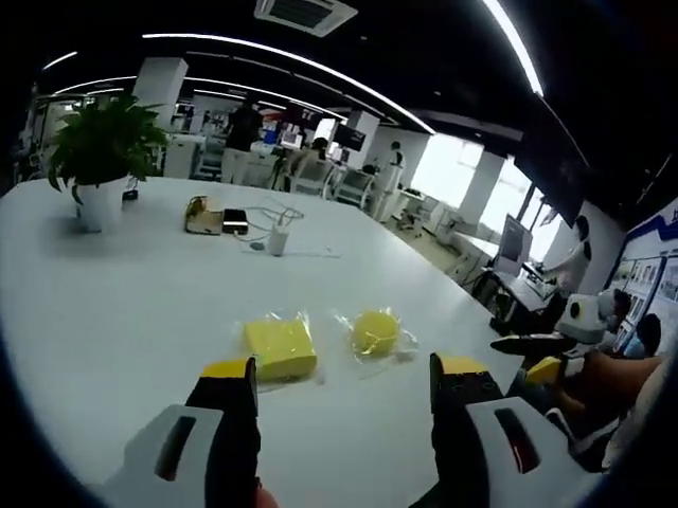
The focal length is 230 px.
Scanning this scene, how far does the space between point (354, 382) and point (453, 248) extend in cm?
479.8

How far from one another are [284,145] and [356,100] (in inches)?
133.85

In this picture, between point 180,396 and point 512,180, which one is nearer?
point 180,396

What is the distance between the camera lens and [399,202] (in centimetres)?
464.2

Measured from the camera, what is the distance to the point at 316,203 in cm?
111.5

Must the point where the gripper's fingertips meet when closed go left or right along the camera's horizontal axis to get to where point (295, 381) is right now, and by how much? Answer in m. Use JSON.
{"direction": "left", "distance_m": 0.064}

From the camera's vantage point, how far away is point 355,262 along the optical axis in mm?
658

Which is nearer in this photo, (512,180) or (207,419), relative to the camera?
(207,419)

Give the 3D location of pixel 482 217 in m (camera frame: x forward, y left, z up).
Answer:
(4.131, -2.998, 0.793)

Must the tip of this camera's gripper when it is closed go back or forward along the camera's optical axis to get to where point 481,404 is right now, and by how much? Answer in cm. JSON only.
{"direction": "back", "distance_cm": 7.2}

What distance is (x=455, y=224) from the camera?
4543mm

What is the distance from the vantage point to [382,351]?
36.6 centimetres

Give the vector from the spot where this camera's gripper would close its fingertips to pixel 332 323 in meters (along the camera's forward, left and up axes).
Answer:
(0.276, 0.019, -0.077)

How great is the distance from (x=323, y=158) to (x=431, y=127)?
4039 mm

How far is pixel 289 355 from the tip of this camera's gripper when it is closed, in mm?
167

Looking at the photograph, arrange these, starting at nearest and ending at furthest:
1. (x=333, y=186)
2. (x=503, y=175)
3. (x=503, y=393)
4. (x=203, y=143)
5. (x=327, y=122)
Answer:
(x=503, y=393)
(x=203, y=143)
(x=333, y=186)
(x=503, y=175)
(x=327, y=122)

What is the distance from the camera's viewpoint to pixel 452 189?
4.719 m

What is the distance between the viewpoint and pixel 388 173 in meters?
3.511

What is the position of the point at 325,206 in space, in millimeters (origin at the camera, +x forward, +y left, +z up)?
(1113, 91, 239)

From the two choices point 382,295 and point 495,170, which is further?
point 495,170

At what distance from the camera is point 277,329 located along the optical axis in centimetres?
28.7

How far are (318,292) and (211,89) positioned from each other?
6509 millimetres

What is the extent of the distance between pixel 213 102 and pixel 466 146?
6.532m

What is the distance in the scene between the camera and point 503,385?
13.79 inches

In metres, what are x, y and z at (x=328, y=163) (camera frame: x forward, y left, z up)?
(2.648, 0.185, 1.137)

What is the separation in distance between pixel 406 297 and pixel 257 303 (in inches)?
15.07

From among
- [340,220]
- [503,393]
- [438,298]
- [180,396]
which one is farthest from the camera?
[340,220]
